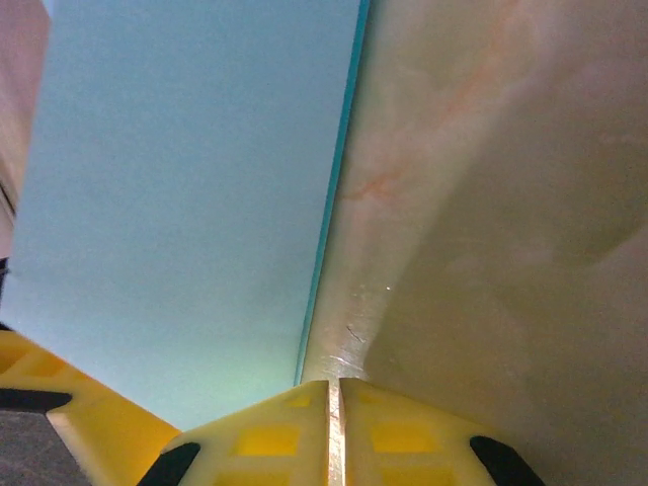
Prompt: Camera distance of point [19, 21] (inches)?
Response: 6.1 inches.

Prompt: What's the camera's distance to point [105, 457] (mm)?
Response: 90 millimetres.

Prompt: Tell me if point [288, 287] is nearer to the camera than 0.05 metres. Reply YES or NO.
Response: NO.

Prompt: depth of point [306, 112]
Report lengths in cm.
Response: 6.7 centimetres.

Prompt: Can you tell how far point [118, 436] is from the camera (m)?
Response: 0.093 metres.

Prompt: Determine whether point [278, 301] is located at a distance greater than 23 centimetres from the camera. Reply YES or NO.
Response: NO.

